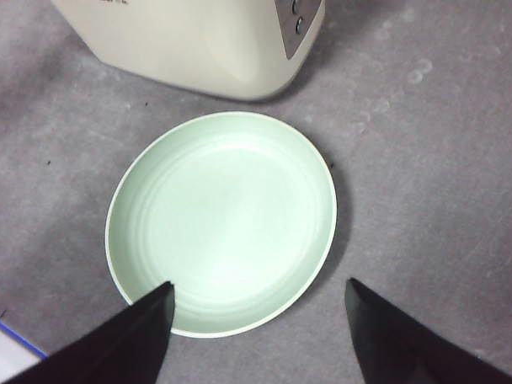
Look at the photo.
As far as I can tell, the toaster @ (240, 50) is 30.5 centimeters from the camera.
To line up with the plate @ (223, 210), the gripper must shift left.
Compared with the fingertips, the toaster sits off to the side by 1.6 centimeters to the left.
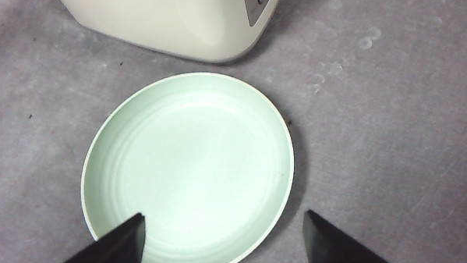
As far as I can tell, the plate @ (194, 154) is 34.8 centimeters from the camera.
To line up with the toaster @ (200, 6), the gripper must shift left.
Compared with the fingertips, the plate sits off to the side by 2.9 centimeters to the left.
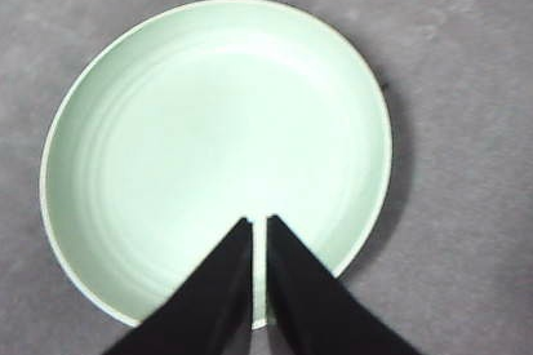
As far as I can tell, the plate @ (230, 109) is 35.8 centimeters from the camera.
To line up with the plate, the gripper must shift left.
